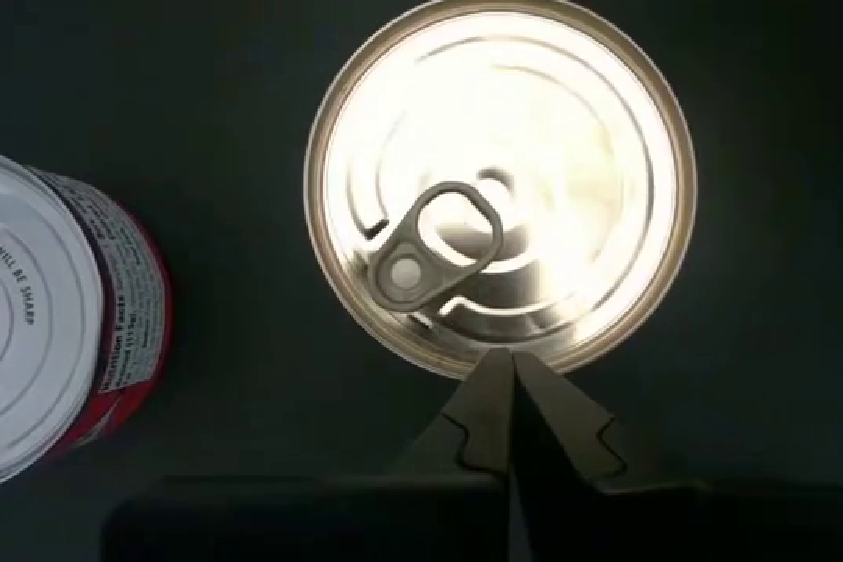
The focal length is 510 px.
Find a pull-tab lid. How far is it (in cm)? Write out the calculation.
Location: (32, 286)
Edges: (33, 175), (33, 461)
Span in pixels = 461 − 175 = 286 px
Real span ≈ 6.5 cm
Depth = focal length × real span ÷ span in pixels = 510 × 6.5 ÷ 286 = 11.6 cm
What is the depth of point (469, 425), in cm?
7.0
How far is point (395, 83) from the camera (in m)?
0.128
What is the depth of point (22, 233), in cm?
11.6
